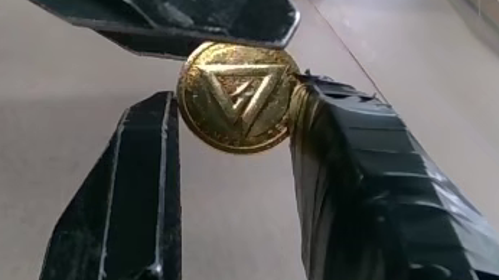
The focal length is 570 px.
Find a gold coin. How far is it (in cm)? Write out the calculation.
Pixel: (234, 87)
Edges: (178, 91), (288, 106)
Size in pixels = √((288 - 178)² + (106 - 91)²) = 111 px
True size ≈ 1.7 cm
Distance from the camera = focal length · true size / size in pixels = 570 · 1.7 / 111 = 8.7 cm
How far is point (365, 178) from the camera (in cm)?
6.7
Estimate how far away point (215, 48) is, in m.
0.085
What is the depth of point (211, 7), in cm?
7.9
